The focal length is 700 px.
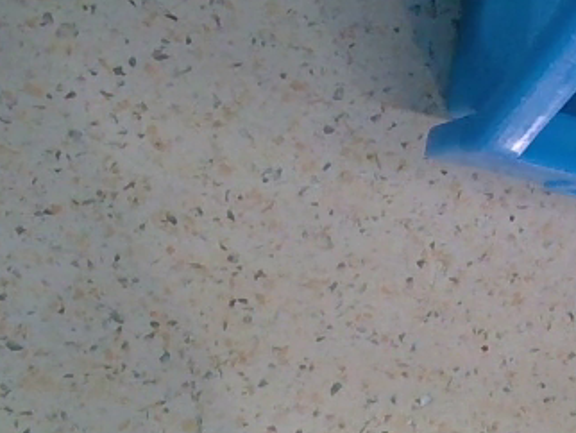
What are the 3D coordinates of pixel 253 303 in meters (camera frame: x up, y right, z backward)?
(-0.027, -0.010, -0.215)

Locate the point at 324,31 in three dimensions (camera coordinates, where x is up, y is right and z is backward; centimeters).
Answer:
(5.6, 1.2, -21.9)

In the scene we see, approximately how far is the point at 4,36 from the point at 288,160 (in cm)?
8.3

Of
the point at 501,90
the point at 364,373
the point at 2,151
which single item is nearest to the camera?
the point at 501,90

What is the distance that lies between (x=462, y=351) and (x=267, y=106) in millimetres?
103

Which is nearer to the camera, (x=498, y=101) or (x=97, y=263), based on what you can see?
(x=498, y=101)

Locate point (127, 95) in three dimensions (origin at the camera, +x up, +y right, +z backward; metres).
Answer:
(0.034, -0.044, -0.208)

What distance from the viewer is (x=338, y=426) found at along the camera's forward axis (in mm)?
221

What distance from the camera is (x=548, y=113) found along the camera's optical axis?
0.157 meters

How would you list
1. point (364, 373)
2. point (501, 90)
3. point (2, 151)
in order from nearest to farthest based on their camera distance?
1. point (501, 90)
2. point (2, 151)
3. point (364, 373)

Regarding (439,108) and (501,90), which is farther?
(439,108)

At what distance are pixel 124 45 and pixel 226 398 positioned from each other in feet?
0.350

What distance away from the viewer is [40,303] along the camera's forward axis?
0.667ft

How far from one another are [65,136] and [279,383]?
0.095 m

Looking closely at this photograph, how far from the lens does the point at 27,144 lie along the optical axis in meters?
0.203

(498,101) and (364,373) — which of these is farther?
(364,373)

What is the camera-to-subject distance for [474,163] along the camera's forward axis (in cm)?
19.0

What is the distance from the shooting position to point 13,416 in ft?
0.663

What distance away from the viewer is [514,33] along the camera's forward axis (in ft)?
0.599

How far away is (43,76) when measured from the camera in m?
0.204

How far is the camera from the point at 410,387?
22.6 cm

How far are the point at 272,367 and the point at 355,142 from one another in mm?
75

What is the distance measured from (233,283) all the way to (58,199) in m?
0.054
